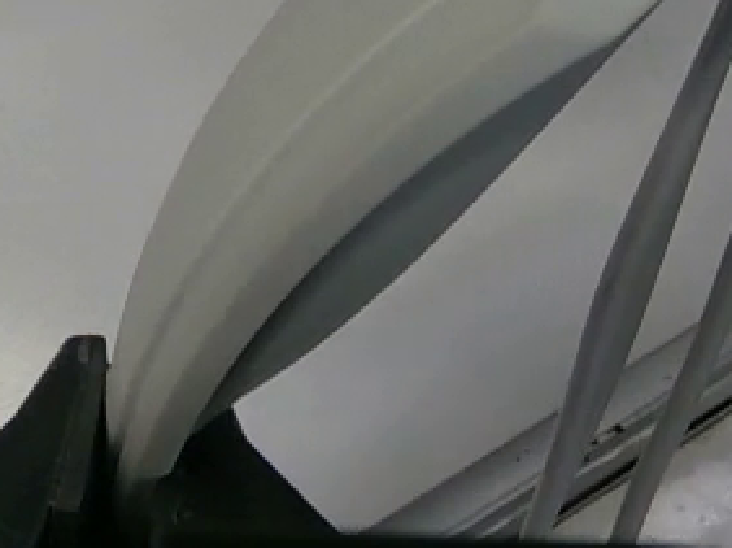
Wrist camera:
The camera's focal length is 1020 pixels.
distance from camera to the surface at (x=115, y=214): 0.475 meters.
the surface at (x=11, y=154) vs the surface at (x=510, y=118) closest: The surface at (x=510, y=118).
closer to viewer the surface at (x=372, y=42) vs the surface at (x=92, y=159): The surface at (x=372, y=42).
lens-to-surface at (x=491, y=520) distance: 0.498 meters.
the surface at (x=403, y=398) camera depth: 0.496 meters.
